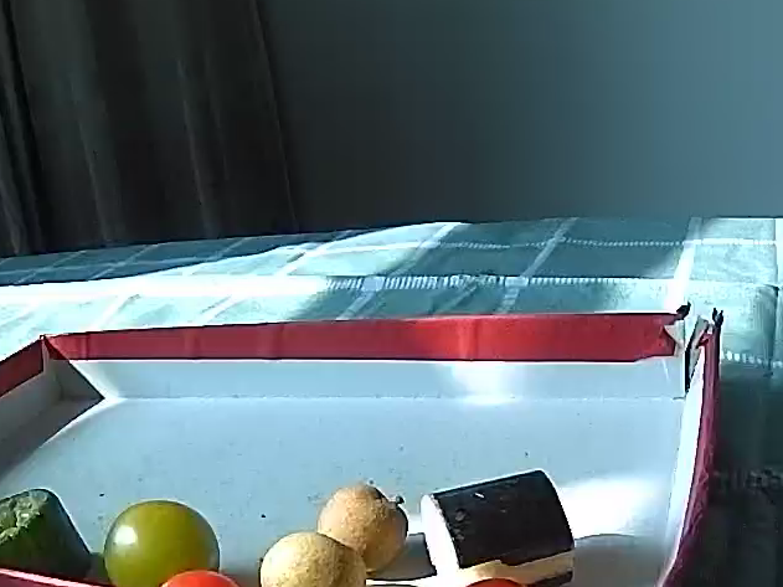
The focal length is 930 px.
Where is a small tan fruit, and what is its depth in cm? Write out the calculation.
Location: (310, 570)
Edges: (261, 567), (366, 579)
Size in the image = √((366 - 261)² + (579 - 567)²) = 106 px
Physical size ≈ 2.9 cm
Distance = focal length × physical size / size in the image = 930 × 2.9 / 106 = 25.4 cm
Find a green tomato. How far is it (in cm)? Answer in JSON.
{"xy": [159, 541], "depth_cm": 26.4}
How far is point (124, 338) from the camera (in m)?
0.443
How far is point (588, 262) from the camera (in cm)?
55.1
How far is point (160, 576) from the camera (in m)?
0.261
